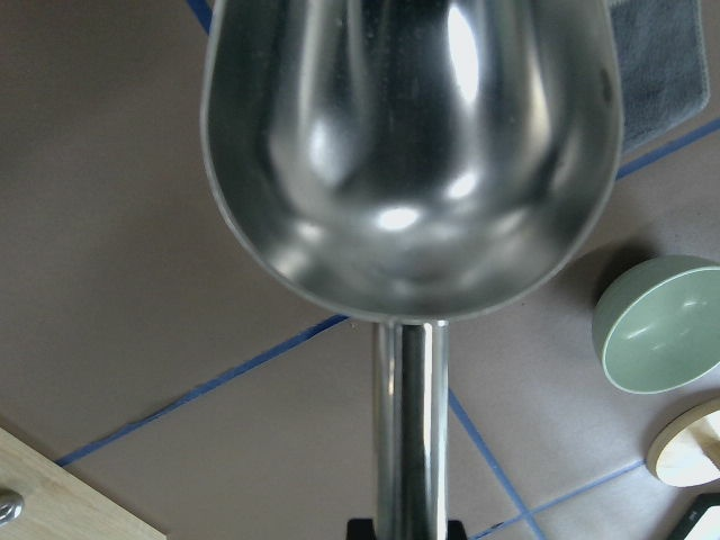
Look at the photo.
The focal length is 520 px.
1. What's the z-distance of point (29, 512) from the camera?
475 millimeters.
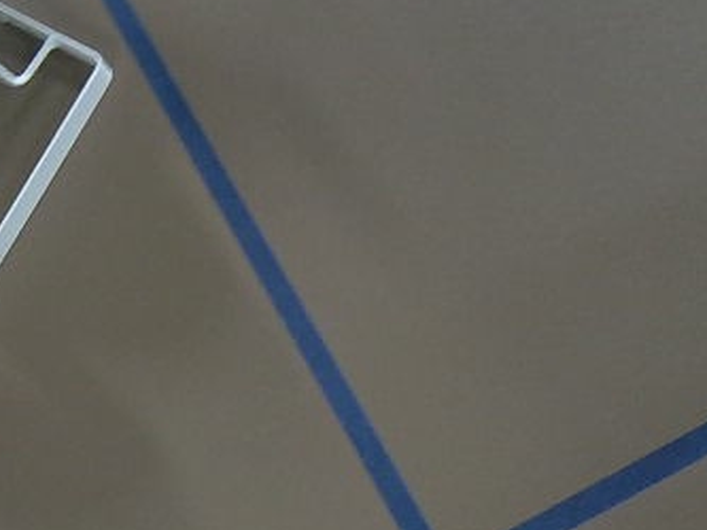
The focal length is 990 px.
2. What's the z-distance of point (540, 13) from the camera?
390 millimeters.
